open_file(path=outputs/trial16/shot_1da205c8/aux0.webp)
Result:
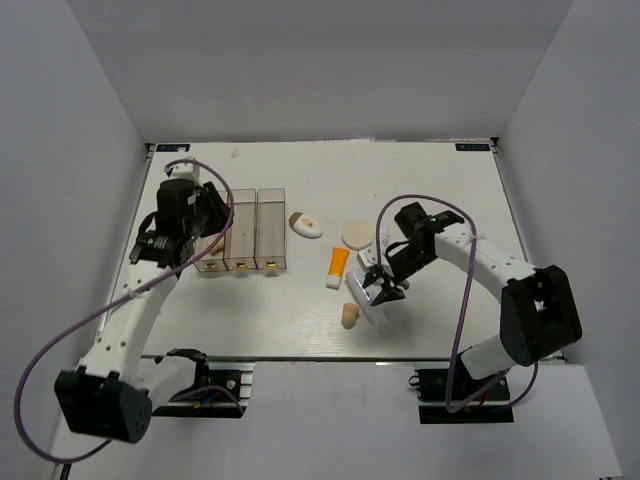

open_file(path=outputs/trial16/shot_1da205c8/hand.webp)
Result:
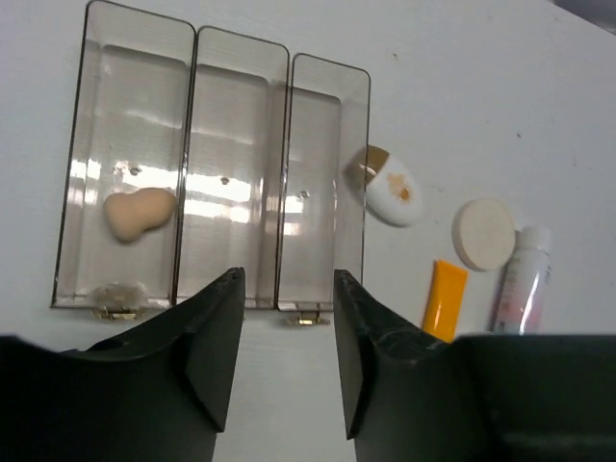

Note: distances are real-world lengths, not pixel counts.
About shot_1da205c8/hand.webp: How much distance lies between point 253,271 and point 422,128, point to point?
About 26.3 cm, straight-line.
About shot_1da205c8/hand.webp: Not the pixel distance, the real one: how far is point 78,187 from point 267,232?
Estimated: 16.6 cm.
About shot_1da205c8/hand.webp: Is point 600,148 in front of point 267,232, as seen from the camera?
no
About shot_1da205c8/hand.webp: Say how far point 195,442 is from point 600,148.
My estimate is 69.7 cm.
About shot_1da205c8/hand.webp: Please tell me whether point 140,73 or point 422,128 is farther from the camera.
Point 422,128 is further away.
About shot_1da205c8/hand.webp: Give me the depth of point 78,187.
About 30.8 cm from the camera.
